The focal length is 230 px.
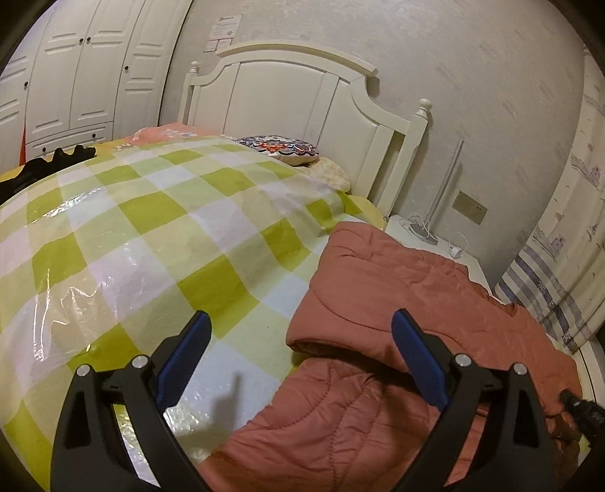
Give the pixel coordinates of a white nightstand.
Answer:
(440, 250)

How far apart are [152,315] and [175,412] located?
6.9 centimetres

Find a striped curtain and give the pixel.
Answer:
(548, 288)

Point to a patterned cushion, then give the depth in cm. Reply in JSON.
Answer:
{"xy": [280, 148], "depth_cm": 79.2}

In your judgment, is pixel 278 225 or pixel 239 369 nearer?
pixel 239 369

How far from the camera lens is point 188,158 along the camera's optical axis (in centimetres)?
28.7

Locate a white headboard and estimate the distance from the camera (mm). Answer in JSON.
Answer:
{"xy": [287, 95], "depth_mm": 1009}

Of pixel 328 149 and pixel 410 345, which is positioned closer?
pixel 410 345

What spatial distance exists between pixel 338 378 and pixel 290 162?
0.81 m

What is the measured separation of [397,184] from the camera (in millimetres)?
957

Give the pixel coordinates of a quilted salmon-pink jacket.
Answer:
(397, 273)

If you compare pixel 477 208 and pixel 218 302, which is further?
pixel 477 208

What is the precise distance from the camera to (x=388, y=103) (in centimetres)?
86.6

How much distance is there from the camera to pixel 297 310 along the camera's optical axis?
160mm

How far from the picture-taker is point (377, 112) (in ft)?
2.84

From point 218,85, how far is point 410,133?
117.0cm

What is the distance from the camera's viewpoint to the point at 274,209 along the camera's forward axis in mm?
283

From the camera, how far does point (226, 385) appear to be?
5.07 inches

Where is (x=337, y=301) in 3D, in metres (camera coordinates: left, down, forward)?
(-0.026, 0.036, 0.161)

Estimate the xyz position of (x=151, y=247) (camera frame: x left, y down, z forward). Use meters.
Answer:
(0.120, -0.002, 0.160)

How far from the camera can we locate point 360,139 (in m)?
0.96

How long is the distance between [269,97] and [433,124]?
2.759 feet
